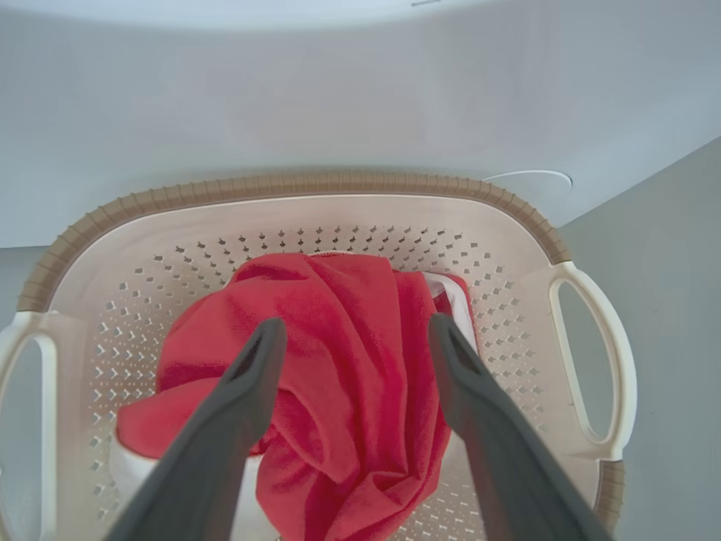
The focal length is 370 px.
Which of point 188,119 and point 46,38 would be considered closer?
point 46,38

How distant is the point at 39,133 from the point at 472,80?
22.2cm

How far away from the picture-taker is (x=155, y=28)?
5.57 inches

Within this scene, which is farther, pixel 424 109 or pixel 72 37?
pixel 424 109

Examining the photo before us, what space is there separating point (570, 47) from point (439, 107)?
0.068 meters

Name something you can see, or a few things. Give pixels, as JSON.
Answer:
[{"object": "red clothes", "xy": [339, 421]}, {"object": "cream basket", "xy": [294, 184]}]

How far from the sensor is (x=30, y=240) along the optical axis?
0.222 meters

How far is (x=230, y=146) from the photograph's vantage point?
0.218m

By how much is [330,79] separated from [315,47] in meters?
0.020

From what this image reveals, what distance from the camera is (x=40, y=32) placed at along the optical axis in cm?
13.5

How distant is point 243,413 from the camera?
7.6cm

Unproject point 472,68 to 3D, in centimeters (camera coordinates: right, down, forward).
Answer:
(5.5, -9.9, 18.2)

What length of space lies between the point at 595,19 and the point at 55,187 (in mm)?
300

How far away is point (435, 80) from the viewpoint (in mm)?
187

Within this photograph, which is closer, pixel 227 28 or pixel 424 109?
pixel 227 28

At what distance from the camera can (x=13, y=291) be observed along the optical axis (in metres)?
0.207

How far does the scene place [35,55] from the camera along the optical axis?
0.145m

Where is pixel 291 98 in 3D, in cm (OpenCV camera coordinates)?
(-3.5, -8.6, 18.8)
